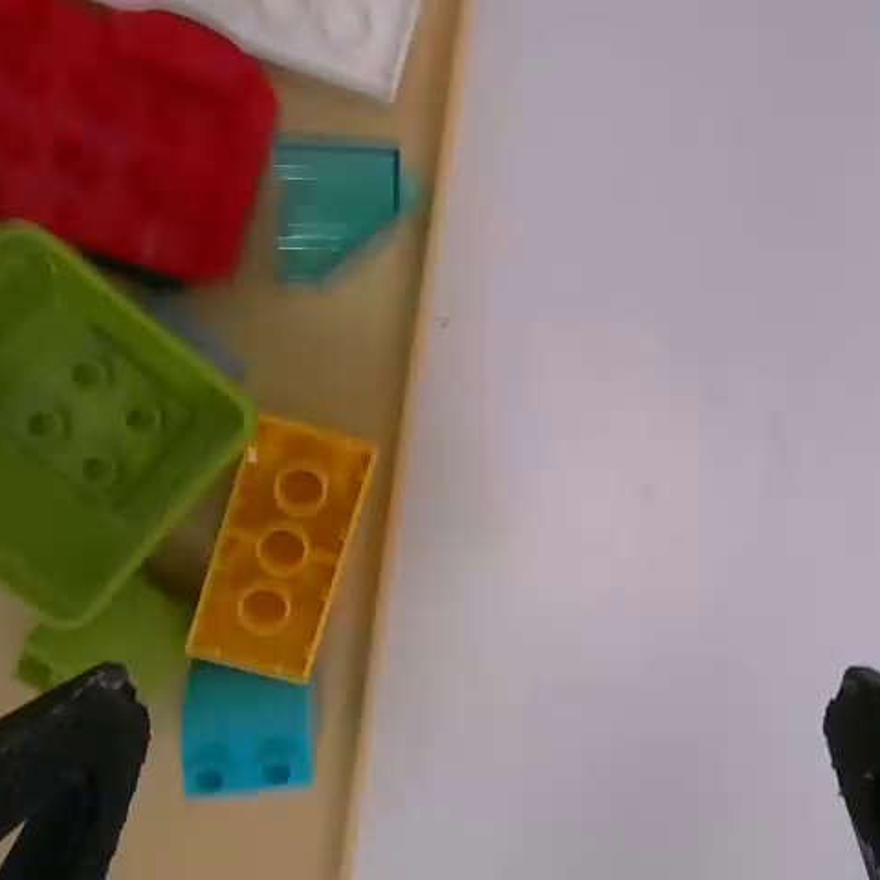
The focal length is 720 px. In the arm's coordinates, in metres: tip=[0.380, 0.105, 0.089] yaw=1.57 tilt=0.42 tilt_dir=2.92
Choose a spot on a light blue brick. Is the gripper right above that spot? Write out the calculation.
Light blue brick: at (248, 732)
Going straight down, the gripper lands at: (443, 542)
Offset right in the picture ≈ -0.052 m
Offset up in the picture ≈ -0.042 m
Picture right, in the arm's axes = (cos(yaw), sin(yaw)) = (cos(1.57), sin(1.57)) = (0.001, 1.000)
Picture up, in the arm's axes = (-sin(yaw), cos(yaw)) = (-1.000, 0.001)
Move = offset right × picture right + offset up × picture up = -0.052 × (0.001, 1.000) + (-0.042) × (-1.000, 0.001) = (0.042, -0.052) m
Target = tip + move = (0.380, 0.105) + (0.042, -0.052) = (0.422, 0.053) m
Distance to move = √(0.042² + (-0.052)²) = 0.067 m
Lined up (within 0.02 m)? 0.067 ≥ 0.02, so no
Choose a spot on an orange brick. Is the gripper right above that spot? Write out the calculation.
Orange brick: at (283, 547)
Going straight down, the gripper lands at: (443, 542)
Offset right in the picture ≈ -0.042 m
Offset up in the picture ≈ 0.005 m
Picture right, in the arm's axes = (cos(yaw), sin(yaw)) = (cos(1.57), sin(1.57)) = (0.001, 1.000)
Picture up, in the arm's axes = (-sin(yaw), cos(yaw)) = (-1.000, 0.001)
Move = offset right × picture right + offset up × picture up = -0.042 × (0.001, 1.000) + 0.005 × (-1.000, 0.001) = (-0.005, -0.042) m
Target = tip + move = (0.380, 0.105) + (-0.005, -0.042) = (0.375, 0.063) m
Distance to move = √((-0.005)² + (-0.042)²) = 0.042 m
Lined up (within 0.02 m)? 0.042 ≥ 0.02, so no
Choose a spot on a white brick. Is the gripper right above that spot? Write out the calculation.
White brick: at (338, 33)
Going straight down, the gripper lands at: (443, 542)
Offset right in the picture ≈ -0.026 m
Offset up in the picture ≈ 0.135 m
Picture right, in the arm's axes = (cos(yaw), sin(yaw)) = (cos(1.57), sin(1.57)) = (0.001, 1.000)
Picture up, in the arm's axes = (-sin(yaw), cos(yaw)) = (-1.000, 0.001)
Move = offset right × picture right + offset up × picture up = -0.026 × (0.001, 1.000) + 0.135 × (-1.000, 0.001) = (-0.135, -0.026) m
Target = tip + move = (0.380, 0.105) + (-0.135, -0.026) = (0.245, 0.079) m
Distance to move = √((-0.135)² + (-0.026)²) = 0.137 m
Lined up (within 0.02 m)? 0.137 ≥ 0.02, so no
